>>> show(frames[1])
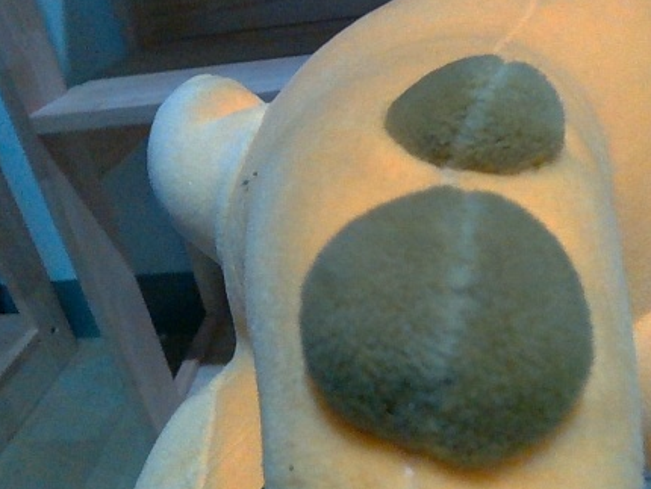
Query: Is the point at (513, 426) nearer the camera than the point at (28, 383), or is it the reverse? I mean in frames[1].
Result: The point at (513, 426).
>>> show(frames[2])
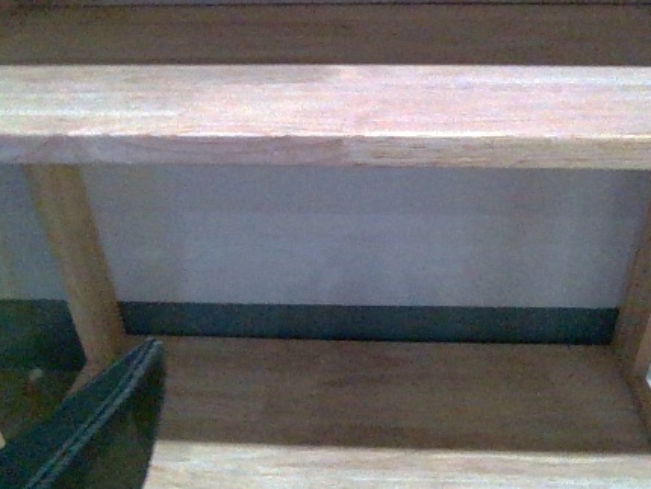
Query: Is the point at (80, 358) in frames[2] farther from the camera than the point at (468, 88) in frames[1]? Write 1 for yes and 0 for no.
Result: 1
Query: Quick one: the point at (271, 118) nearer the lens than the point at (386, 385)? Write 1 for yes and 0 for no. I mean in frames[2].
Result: 1
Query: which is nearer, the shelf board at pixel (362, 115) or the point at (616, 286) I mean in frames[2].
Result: The shelf board at pixel (362, 115).
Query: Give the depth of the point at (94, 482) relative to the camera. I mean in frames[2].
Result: 7.9 centimeters.
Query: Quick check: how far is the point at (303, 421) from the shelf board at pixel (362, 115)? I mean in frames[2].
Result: 46.0 centimeters.
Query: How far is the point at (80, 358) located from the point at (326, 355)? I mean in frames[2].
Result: 32.2 centimeters.
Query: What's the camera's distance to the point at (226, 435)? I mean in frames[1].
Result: 12.3 centimeters.
